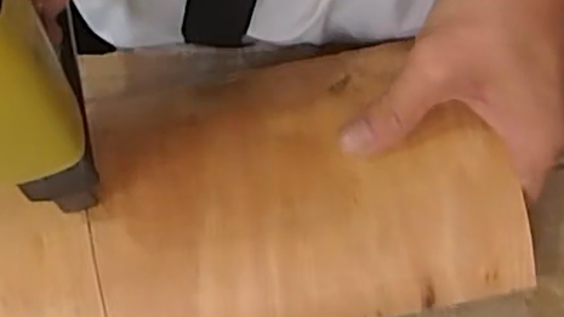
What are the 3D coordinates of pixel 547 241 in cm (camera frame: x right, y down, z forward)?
(13.4, 4.2, 37.2)

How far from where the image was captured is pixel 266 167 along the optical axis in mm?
355

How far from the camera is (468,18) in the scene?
31.8 centimetres

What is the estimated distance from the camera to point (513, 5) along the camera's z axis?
320 millimetres

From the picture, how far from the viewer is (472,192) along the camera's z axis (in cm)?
34.9

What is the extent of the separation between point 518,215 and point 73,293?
0.21m

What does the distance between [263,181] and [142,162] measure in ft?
0.19

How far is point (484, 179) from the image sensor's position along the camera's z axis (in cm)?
34.9

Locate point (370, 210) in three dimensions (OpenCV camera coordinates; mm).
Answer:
(41, 24, 347)

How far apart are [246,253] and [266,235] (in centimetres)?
1.2

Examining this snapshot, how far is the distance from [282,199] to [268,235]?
18 mm

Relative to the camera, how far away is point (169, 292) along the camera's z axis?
1.108 ft

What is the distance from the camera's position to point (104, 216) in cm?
34.4

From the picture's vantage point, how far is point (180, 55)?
451 mm

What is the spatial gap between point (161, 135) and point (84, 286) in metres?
0.08

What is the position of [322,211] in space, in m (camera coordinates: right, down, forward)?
(0.019, 0.025, 0.345)

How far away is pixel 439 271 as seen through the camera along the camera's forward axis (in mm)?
347
